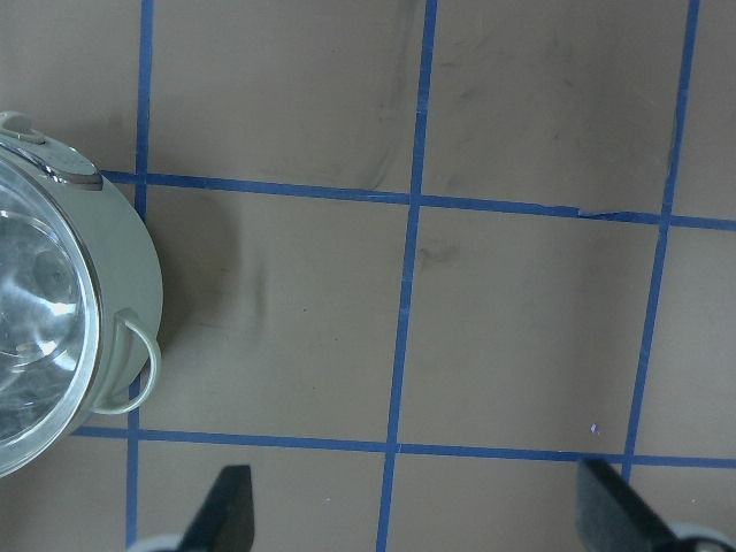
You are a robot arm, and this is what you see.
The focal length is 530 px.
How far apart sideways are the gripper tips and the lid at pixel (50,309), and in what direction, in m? Left by 0.280 m.
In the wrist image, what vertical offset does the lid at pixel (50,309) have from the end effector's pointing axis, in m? Up by 0.004 m.
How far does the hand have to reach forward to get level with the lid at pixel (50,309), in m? 0.284 m.
